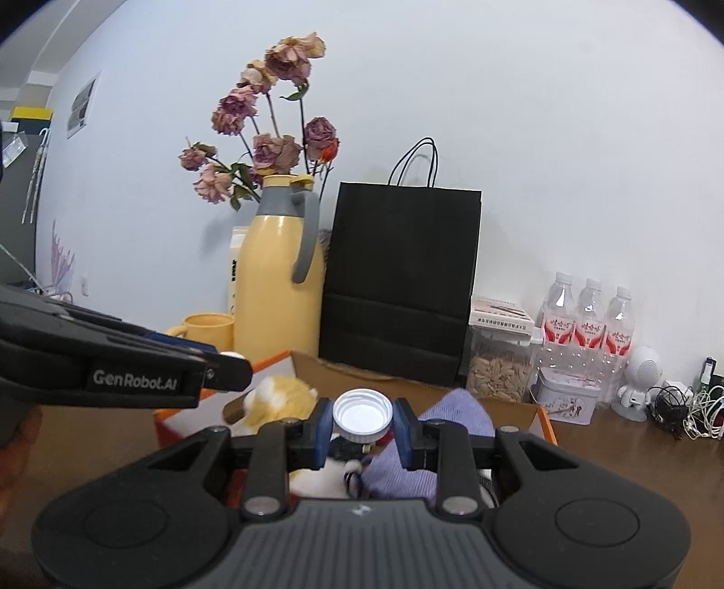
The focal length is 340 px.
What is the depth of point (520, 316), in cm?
45.7
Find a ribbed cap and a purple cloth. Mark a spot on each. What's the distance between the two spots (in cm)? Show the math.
Ribbed cap: pixel (363, 415), depth ~ 14.5 cm
Purple cloth: pixel (457, 408), depth ~ 28.2 cm
Offset across the image ~ 8.9 cm
Depth offset = 28.2 - 14.5 = 13.7 cm
Total distance = sqrt(offset across the image**2 + depth offset**2) = sqrt(8.9**2 + 13.7**2) = 16.3 cm
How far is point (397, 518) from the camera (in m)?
0.053
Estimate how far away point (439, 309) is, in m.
0.523
